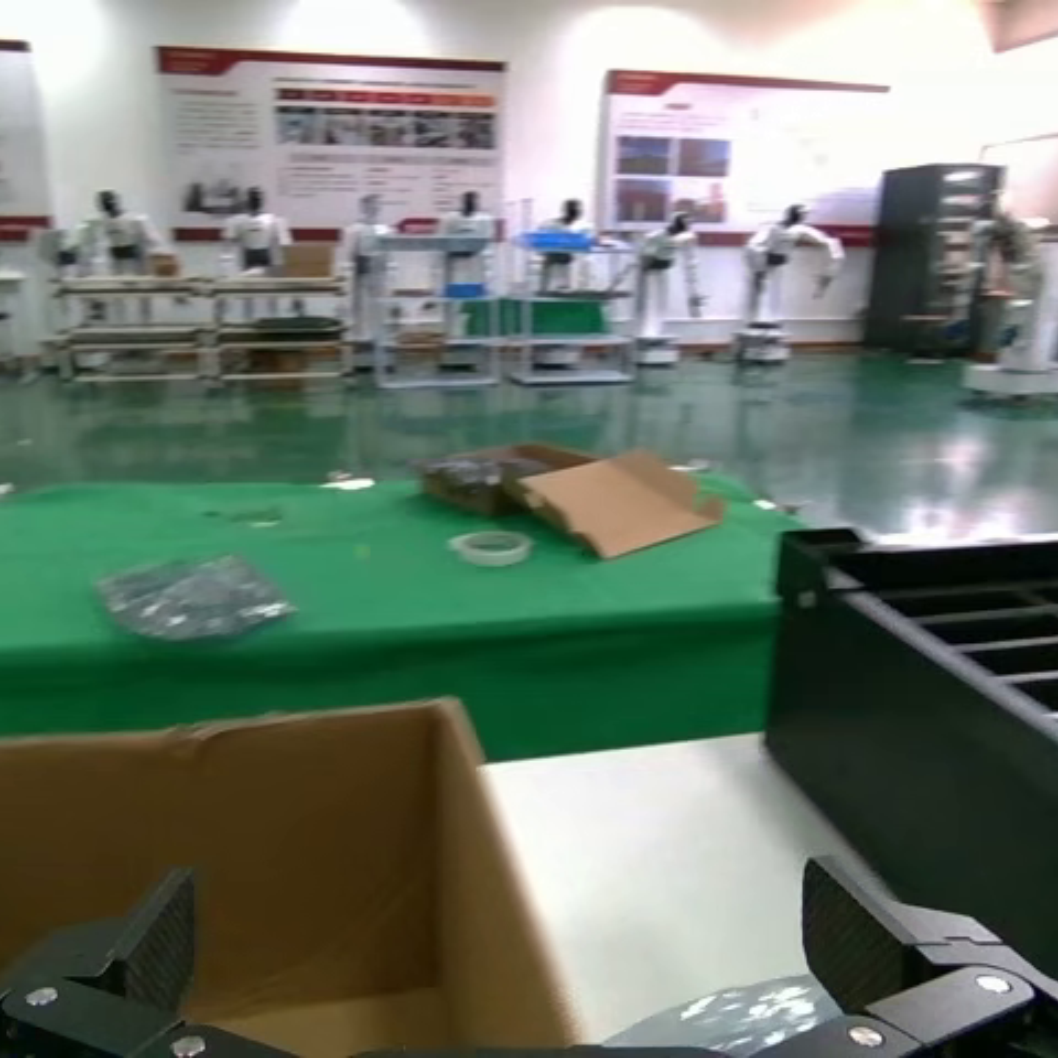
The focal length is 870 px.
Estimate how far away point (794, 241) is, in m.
7.106
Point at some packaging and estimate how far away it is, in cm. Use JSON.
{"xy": [620, 505], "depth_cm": 118.0}
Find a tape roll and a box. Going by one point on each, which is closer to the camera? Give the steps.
Tape roll: at (483, 549), depth ≈ 107.4 cm
Box: at (366, 920), depth ≈ 39.4 cm
Depths: 39.4 < 107.4
Closer: box
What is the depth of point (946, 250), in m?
6.996
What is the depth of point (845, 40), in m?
7.357
